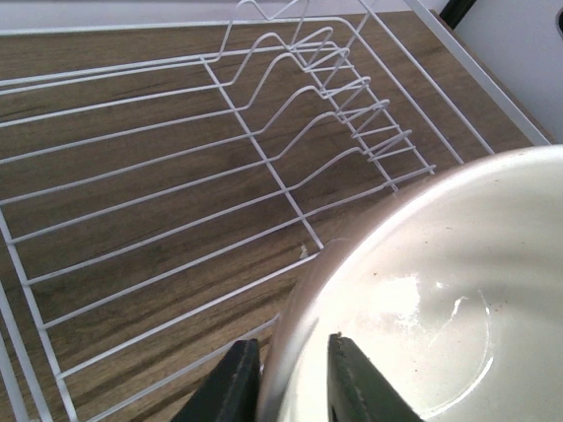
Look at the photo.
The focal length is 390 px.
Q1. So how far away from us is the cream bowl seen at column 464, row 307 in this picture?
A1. 0.140m

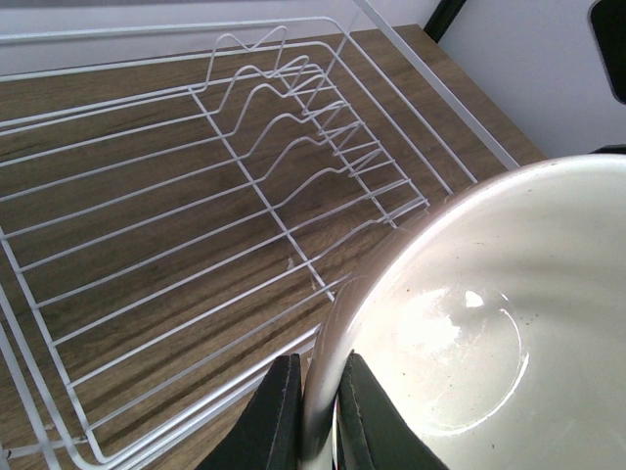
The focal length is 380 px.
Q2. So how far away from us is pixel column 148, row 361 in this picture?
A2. 0.272m

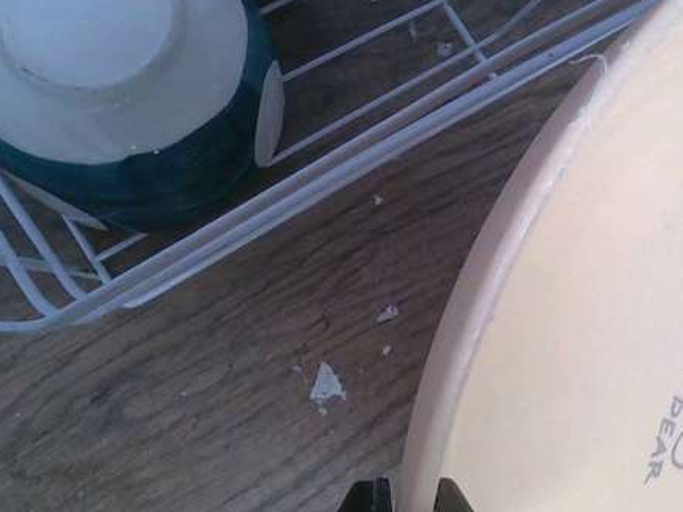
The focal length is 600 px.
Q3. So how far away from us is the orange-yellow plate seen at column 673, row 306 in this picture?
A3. 0.115m

